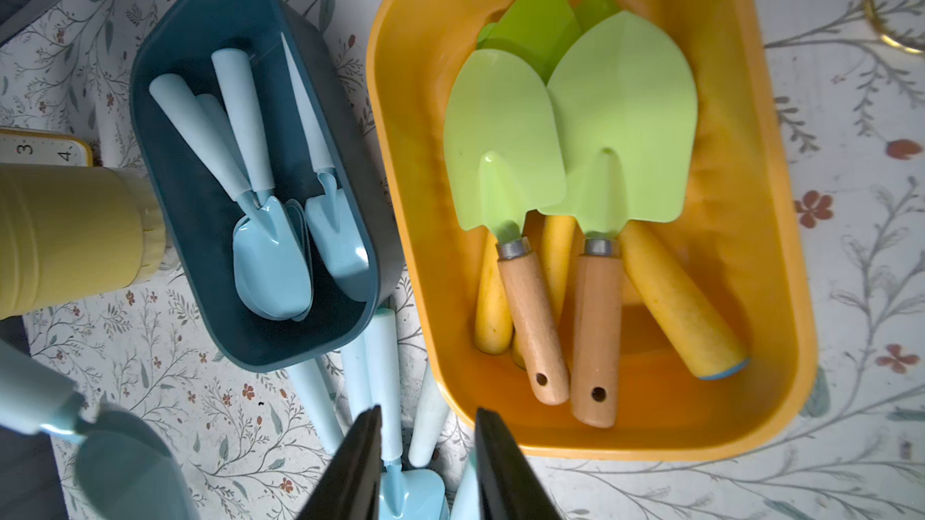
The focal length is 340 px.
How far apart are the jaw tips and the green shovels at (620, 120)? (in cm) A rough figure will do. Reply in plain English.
The distance from the fingertips to the green shovels at (620, 120) is 16 cm.

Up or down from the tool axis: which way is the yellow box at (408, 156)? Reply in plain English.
In gripper coordinates, pointing straight at the yellow box at (408, 156) requires the gripper to move up.

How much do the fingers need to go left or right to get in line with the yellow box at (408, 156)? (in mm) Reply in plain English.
The side-to-side move that centers the gripper on the yellow box at (408, 156) is 16 mm left.

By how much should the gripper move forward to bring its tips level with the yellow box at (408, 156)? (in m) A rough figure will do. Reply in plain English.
The forward distance from the fingertips along the gripper's axis to the yellow box at (408, 156) is 0.14 m.

